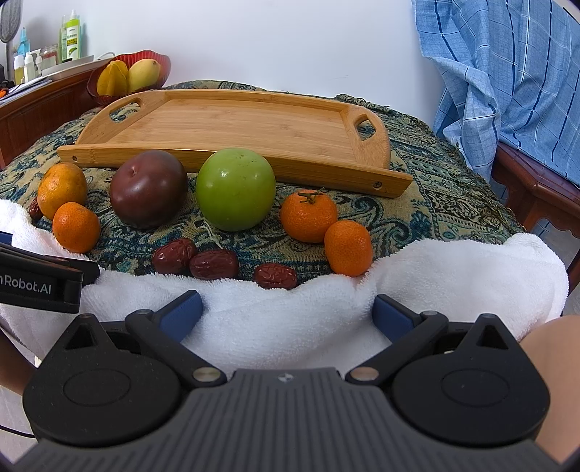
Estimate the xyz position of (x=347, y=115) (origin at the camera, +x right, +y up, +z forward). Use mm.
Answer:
(91, 179, 382)

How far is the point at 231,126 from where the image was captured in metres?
0.311

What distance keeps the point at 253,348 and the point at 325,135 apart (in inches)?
10.85

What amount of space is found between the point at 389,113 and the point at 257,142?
42.2 cm

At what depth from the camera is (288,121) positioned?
344 millimetres

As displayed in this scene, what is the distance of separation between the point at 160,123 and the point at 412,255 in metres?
0.331

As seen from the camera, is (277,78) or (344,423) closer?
(344,423)

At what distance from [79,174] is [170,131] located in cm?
14.0

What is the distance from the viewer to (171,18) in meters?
0.556

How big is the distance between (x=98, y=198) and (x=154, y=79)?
0.431 metres

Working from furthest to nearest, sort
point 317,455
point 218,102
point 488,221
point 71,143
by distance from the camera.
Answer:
point 218,102 > point 71,143 > point 488,221 > point 317,455

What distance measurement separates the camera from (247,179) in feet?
0.557

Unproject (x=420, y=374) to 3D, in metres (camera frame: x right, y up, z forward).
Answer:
(0.032, -0.034, 0.053)

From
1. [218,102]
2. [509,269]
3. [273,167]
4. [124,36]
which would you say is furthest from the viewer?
[124,36]

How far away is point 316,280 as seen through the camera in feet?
0.511

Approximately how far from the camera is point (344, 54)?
2.038 feet

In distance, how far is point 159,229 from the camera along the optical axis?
0.617ft

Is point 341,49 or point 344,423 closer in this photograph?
point 344,423

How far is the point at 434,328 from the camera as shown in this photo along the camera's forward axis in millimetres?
76

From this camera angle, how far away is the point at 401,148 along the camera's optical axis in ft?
1.150

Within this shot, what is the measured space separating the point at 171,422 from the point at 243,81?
0.808 m

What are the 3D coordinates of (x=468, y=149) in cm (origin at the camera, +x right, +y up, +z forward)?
(40.5, 18.6, 48.8)
